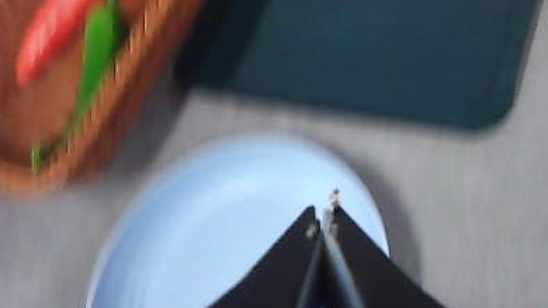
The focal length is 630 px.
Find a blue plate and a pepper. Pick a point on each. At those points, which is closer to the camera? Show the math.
Blue plate: pixel (204, 222), depth ≈ 43.8 cm
Pepper: pixel (104, 31), depth ≈ 51.5 cm
Depths: 43.8 < 51.5
Closer to the camera: blue plate
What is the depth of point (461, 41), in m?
0.430
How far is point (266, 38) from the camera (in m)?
0.496
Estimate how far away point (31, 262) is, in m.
0.471
